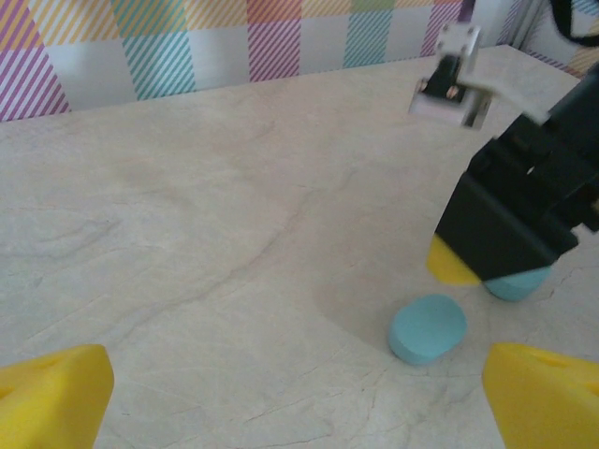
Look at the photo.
Checking: how far is the point at (348, 161) from my camera right now (cm)?
Answer:
around 44.1 cm
For my depth test, please say which of the point at (338, 81) and the point at (303, 273) is the farther object.
Answer:
the point at (338, 81)
Can you tell me which is farther away, the point at (375, 76) or the point at (132, 110)?
Answer:
the point at (375, 76)
Camera-wise, the point at (491, 247) or the point at (66, 99), which is closer?
Answer:
the point at (491, 247)
Measure the point at (132, 110) to the point at (348, 161), straight line. (Unit: cm)
Answer:
around 30.3 cm
Give the 3D distance separating the point at (491, 247) and the point at (338, 81). (Unit: cm)
Answer:
around 47.3 cm
